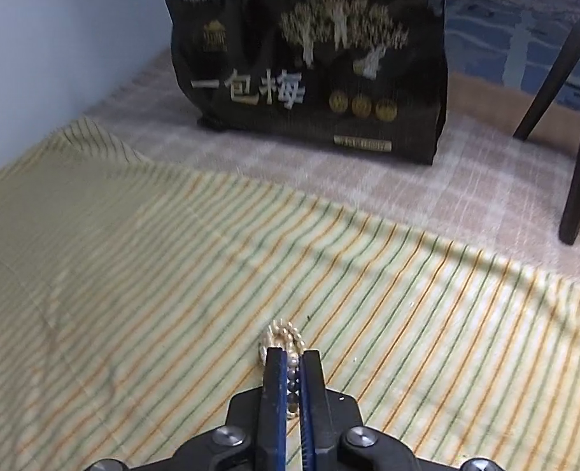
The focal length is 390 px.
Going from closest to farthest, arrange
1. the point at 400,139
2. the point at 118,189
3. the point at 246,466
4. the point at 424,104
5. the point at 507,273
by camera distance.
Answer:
1. the point at 246,466
2. the point at 507,273
3. the point at 424,104
4. the point at 400,139
5. the point at 118,189

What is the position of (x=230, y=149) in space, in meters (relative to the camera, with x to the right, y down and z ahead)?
(-0.053, -0.076, 0.340)

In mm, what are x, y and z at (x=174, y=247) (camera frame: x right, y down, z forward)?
(-80, 8, 263)

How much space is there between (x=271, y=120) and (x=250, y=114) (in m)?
0.021

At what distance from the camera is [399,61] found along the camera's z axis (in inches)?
9.88

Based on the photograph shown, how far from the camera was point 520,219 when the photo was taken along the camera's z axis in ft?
0.811

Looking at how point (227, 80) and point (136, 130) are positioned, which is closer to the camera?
point (227, 80)

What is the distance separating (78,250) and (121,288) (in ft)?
0.205

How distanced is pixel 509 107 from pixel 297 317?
12.65 inches

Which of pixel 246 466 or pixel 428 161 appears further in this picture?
pixel 428 161

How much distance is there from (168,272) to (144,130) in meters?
0.209

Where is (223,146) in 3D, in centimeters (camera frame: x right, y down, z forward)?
(-6.0, -8.1, 34.6)

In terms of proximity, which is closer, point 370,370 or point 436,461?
point 436,461

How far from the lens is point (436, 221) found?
0.252m

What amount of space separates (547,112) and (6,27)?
2.029 feet

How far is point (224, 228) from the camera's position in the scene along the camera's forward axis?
268 millimetres

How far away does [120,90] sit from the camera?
1.573 feet

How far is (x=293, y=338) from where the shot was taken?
0.207 m

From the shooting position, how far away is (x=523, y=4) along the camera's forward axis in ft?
2.341

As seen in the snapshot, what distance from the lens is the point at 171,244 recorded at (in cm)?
26.5

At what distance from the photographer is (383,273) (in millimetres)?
227

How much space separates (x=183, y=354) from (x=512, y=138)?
32.8cm

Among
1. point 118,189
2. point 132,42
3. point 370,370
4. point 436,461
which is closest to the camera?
point 436,461
